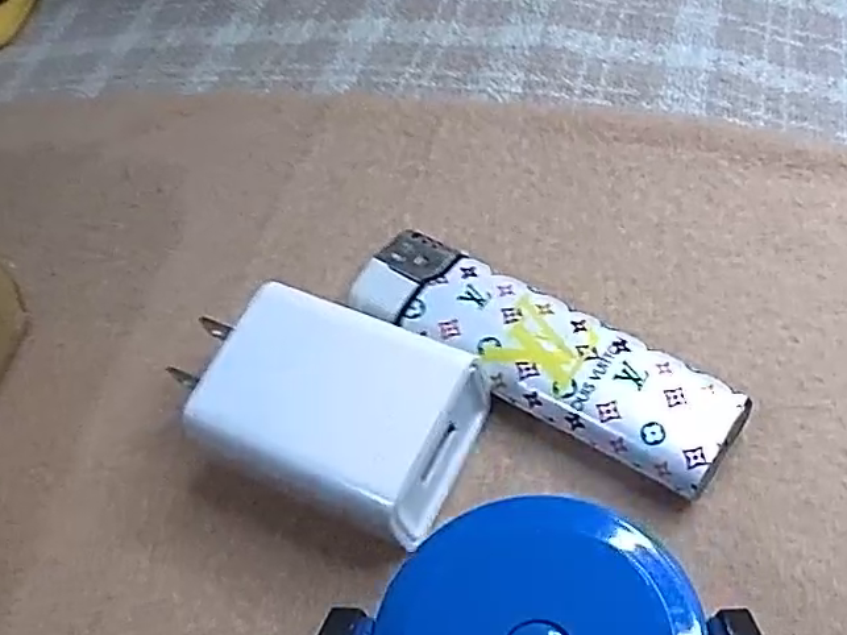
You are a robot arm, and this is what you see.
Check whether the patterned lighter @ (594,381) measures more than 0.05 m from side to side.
nope
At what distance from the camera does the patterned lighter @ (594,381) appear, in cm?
15.0 cm
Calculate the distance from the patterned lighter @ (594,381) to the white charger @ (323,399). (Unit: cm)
4.9 cm
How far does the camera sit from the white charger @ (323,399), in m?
0.139 m
